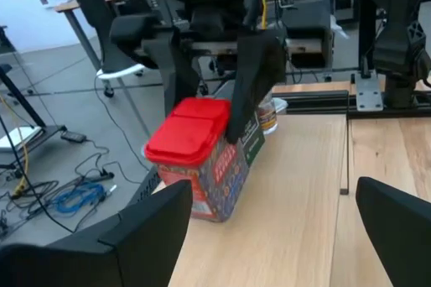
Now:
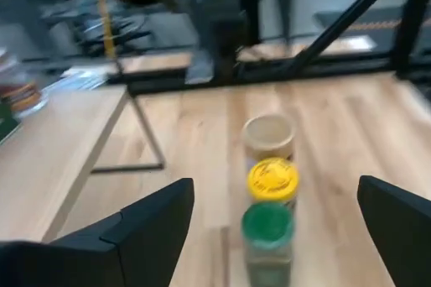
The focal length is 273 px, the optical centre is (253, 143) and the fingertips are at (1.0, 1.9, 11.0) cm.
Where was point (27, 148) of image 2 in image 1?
[280, 162]
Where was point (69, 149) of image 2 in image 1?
[319, 169]
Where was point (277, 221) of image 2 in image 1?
out of view
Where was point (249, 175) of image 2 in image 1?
out of view
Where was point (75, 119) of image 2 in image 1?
[311, 140]
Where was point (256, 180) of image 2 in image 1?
out of view
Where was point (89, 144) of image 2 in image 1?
[336, 164]
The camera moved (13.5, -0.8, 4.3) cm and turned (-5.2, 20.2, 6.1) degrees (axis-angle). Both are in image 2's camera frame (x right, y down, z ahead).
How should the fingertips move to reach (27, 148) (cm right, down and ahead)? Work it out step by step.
In image 1: (280, 162)
Lens distortion: small
Without the rotation = (280, 162) rotated by (5.2, -20.2, -6.1) degrees = (183, 139)
Disparity in x = 183 − 27 = 156 px
Pixels from centre = 183 − 253 = -70 px
Depth = (focal length × move right − pixels from centre × move ahead) ÷ disparity = (273 × 13.5 − (-70) × 4.3) ÷ 156 = (3685.5 − (-301)) ÷ 156 = 3986.5 ÷ 156 = 25.6 cm
Right of the camera ≈ -21.6 cm
Down from the camera ≈ 0.5 cm
From the fingertips = (right, down, depth) − fingertips = (-21.6, 0.5, 25.6) − (1.0, 1.9, 11.0) = (-22.6, -1.4, 14.6) cm
Between the fingers? no
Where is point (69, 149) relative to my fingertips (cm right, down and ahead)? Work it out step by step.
In image 1: (319, 169)
Lens distortion: small
Without the rotation = (319, 169) rotated by (5.2, -20.2, -6.1) degrees = (222, 142)
Disparity in x = 222 − 69 = 153 px
Pixels from centre = 222 − 253 = -31 px
Depth = (focal length × move right − pixels from centre × move ahead) ÷ disparity = (273 × 13.5 − (-31) × 4.3) ÷ 153 = (3685.5 − (-133.3)) ÷ 153 = 3818.8 ÷ 153 = 25.0 cm
Right of the camera ≈ -17.1 cm
Down from the camera ≈ 0.6 cm
From the fingertips = (right, down, depth) − fingertips = (-17.1, 0.6, 25.0) − (1.0, 1.9, 11.0) = (-18.1, -1.3, 14.0) cm
Between the fingers? no
